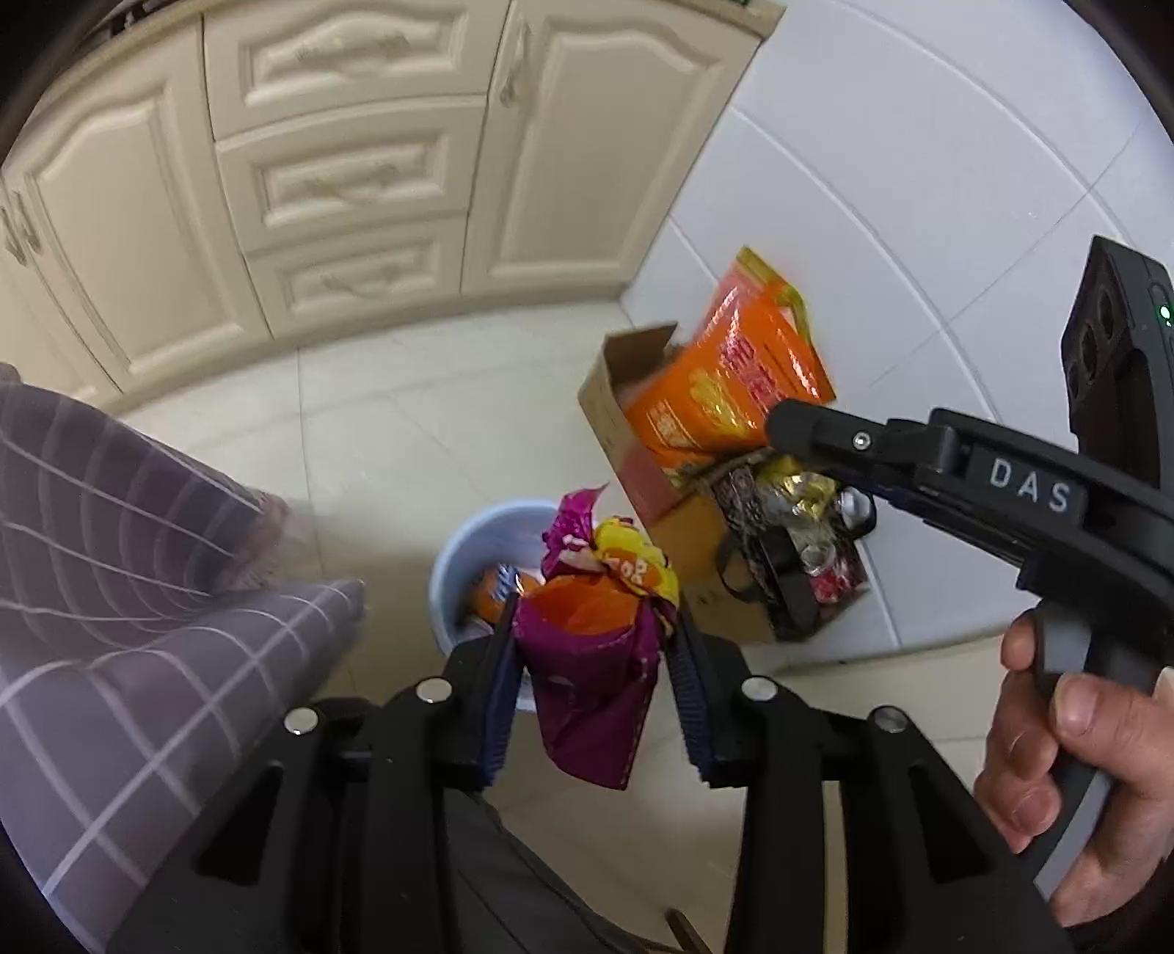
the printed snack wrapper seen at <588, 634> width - 1.4 inches
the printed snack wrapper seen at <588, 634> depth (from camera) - 3.8 inches
